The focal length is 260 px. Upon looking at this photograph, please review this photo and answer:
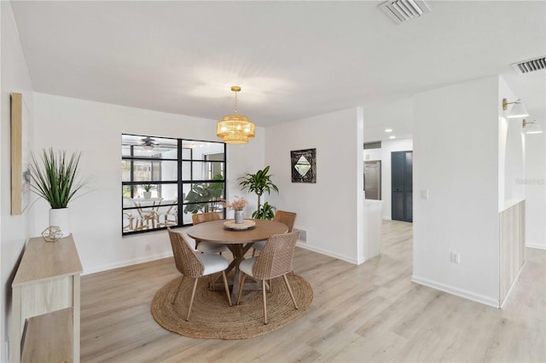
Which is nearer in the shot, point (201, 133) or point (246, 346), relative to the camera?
point (246, 346)

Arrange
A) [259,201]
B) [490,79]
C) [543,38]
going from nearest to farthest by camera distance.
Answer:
[543,38] → [490,79] → [259,201]

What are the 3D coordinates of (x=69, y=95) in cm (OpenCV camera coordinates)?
(-278, -117, 354)

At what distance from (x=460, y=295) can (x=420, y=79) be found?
2.55 m

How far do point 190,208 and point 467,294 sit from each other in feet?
14.0

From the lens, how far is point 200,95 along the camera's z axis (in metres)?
3.49

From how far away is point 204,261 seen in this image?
279 centimetres

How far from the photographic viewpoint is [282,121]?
528 centimetres

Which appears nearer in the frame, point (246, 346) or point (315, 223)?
point (246, 346)

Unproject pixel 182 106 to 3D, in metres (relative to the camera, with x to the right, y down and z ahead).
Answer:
(-1.40, -1.18, 4.04)

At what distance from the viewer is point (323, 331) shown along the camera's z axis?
236cm

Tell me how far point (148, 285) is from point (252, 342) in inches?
71.7

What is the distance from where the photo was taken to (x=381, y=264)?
4125 millimetres

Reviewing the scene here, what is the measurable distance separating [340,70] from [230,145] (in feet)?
10.2

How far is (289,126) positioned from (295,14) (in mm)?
3601

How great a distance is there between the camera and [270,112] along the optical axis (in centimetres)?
449

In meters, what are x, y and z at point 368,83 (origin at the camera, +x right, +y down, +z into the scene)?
(1.13, -1.17, 3.09)

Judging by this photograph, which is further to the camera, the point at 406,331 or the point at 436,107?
the point at 436,107

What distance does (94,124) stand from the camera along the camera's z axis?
3818mm

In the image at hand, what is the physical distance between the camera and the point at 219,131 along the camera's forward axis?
3053 millimetres

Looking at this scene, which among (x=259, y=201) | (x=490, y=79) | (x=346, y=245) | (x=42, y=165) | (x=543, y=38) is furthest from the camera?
(x=259, y=201)

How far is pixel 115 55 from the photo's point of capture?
2340 mm

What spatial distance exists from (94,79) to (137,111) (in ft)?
4.19
